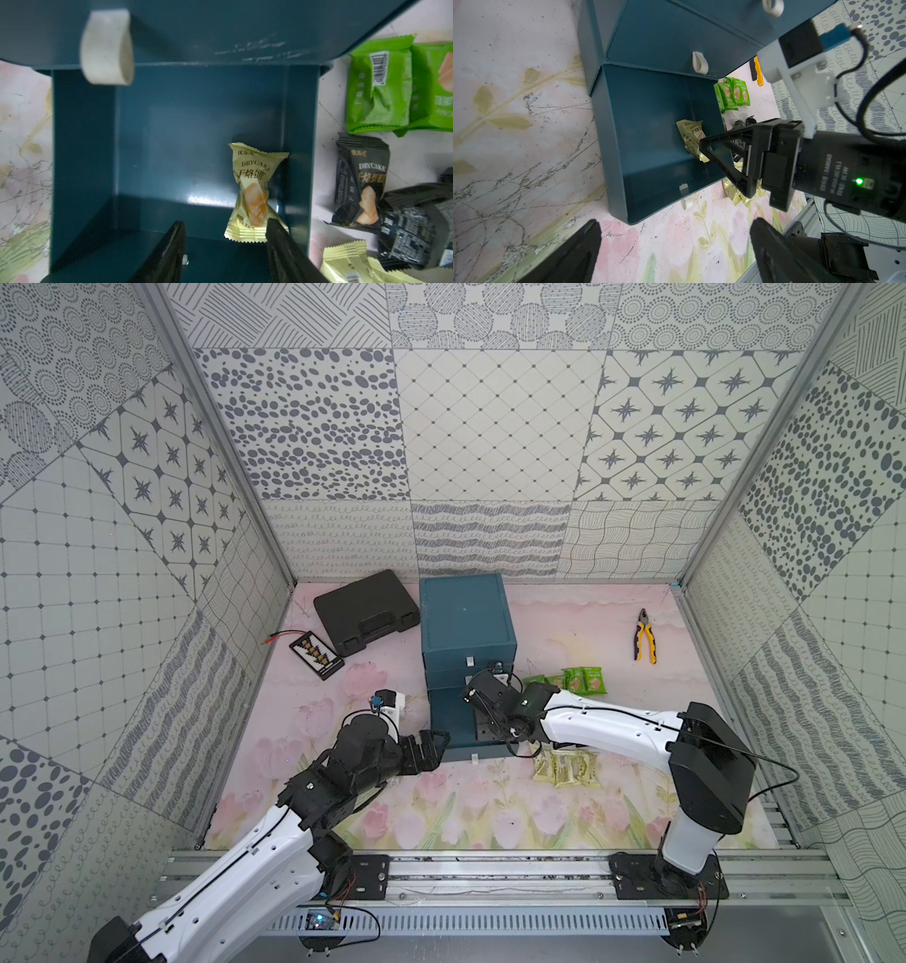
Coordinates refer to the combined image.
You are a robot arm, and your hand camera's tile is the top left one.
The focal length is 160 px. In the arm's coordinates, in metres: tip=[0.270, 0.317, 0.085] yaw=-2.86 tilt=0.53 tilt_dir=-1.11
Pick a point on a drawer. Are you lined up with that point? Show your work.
Drawer: pixel (159, 146)
Going straight down, the gripper lands at: (232, 195)
Error right in the image ~ -0.077 m
Error up in the image ~ 0.046 m
Image right, in the arm's axes = (cos(yaw), sin(yaw)) = (cos(-2.86), sin(-2.86)) = (-0.961, -0.278)
Image up, in the arm's axes = (-sin(yaw), cos(yaw)) = (0.278, -0.961)
Move = error right * image right + error up * image up = -0.077 * (-0.961, -0.278) + 0.046 * (0.278, -0.961) = (0.087, -0.023) m
Target = tip + move = (0.270, 0.317) + (0.087, -0.023) = (0.357, 0.294) m
Length of the move = sqrt(0.087**2 + (-0.023)**2) = 0.090 m
Lined up (within 0.02 m)? 0.090 >= 0.02, so no
